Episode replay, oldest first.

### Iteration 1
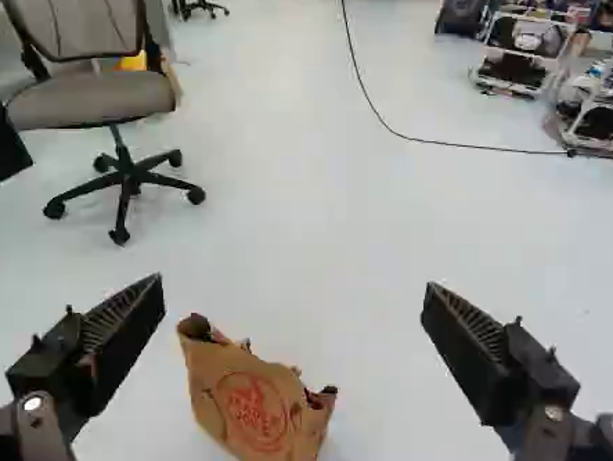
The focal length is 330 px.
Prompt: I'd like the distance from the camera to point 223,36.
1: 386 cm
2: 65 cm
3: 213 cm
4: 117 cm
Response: 1

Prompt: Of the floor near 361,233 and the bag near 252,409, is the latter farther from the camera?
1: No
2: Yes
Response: 1

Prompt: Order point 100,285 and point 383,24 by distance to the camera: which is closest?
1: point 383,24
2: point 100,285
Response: 2


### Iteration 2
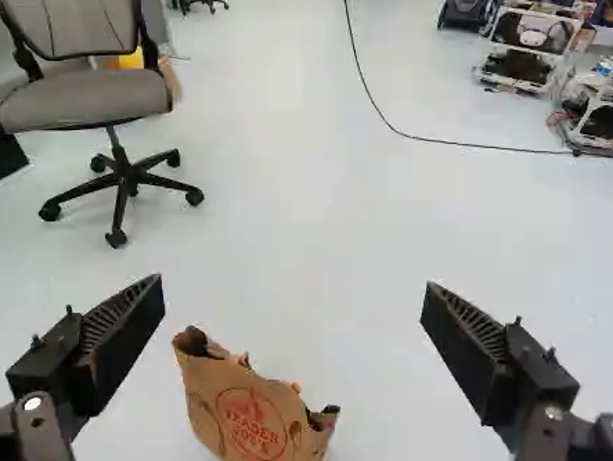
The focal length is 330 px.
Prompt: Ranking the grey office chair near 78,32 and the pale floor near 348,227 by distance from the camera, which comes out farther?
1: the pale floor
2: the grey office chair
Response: 1

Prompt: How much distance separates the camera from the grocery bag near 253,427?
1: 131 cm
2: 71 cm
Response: 2


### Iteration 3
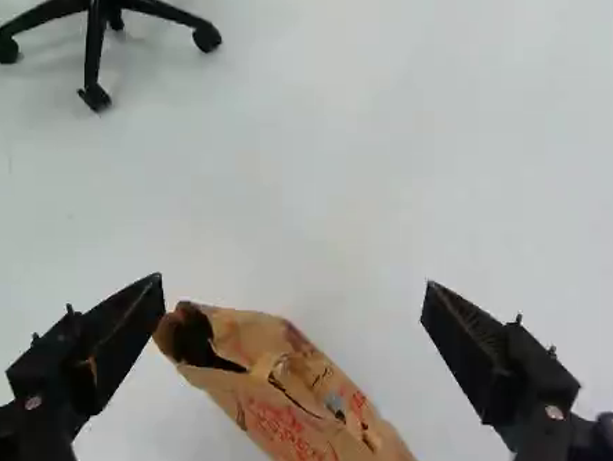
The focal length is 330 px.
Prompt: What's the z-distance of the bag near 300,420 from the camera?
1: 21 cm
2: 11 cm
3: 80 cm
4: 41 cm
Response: 4

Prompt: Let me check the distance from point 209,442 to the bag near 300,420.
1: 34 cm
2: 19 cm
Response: 1

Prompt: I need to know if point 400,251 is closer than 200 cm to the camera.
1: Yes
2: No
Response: 1

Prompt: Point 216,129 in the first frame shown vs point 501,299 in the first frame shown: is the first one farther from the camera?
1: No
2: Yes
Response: 2

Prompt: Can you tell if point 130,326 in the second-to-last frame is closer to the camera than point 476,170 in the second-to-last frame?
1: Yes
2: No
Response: 1

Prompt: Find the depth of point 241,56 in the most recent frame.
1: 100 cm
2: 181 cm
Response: 1

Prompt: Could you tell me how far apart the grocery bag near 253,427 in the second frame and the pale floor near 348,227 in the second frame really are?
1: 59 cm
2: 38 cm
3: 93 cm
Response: 3

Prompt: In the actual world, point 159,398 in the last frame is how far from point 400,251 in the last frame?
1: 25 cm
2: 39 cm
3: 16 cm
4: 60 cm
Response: 4

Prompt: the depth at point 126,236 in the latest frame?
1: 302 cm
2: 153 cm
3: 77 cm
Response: 3

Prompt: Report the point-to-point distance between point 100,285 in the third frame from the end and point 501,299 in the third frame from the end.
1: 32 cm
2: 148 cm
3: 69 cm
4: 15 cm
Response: 2

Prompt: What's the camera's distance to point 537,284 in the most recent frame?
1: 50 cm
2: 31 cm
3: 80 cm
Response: 3

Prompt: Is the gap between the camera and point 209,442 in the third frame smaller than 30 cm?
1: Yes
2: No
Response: 2

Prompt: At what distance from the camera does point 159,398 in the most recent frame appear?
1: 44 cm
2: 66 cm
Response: 2

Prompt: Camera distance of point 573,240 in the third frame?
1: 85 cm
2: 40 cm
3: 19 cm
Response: 1

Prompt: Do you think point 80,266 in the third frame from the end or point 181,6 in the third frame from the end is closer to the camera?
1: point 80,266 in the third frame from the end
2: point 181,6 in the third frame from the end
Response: 1

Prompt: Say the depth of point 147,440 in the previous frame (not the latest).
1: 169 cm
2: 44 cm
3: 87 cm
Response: 3

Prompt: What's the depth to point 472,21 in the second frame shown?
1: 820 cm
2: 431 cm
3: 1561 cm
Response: 2

